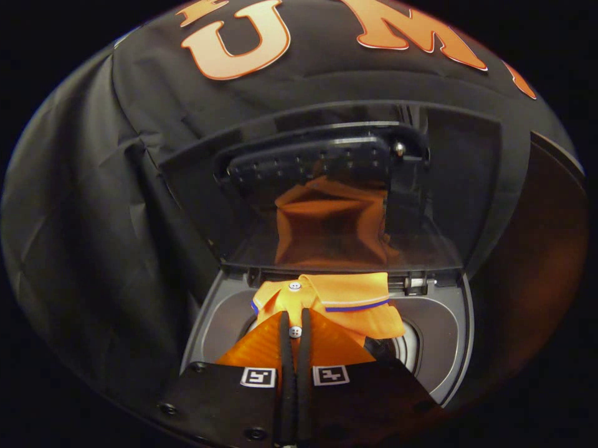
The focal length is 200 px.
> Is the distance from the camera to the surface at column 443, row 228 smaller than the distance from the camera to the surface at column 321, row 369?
no
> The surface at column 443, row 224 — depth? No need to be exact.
Somewhere near 177 mm.
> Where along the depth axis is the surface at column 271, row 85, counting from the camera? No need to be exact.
It's 396 mm away.
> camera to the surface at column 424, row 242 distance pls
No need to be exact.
Roughly 197 mm from the viewpoint.
